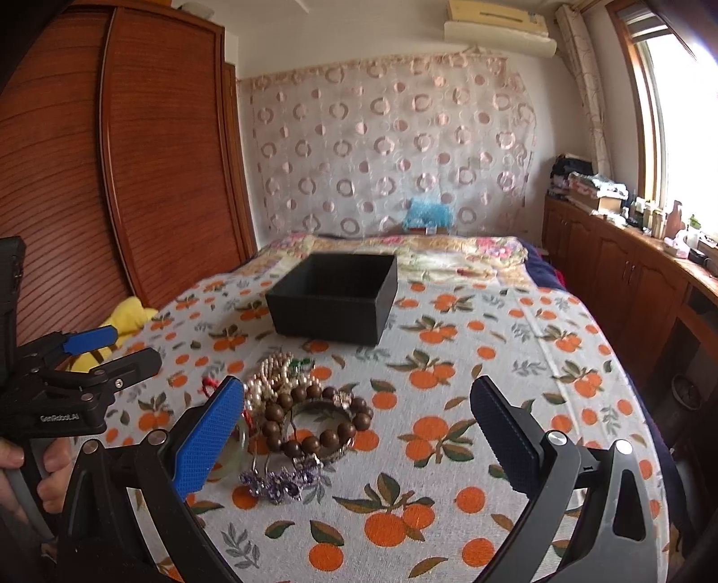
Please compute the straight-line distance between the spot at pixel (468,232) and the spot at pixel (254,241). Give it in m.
1.88
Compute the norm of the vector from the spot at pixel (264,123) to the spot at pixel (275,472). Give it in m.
2.48
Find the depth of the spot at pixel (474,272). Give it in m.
1.09
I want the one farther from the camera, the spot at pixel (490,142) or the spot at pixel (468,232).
spot at pixel (468,232)
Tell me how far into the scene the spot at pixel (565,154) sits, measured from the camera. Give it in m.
1.39
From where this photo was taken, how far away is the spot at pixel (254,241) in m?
2.42
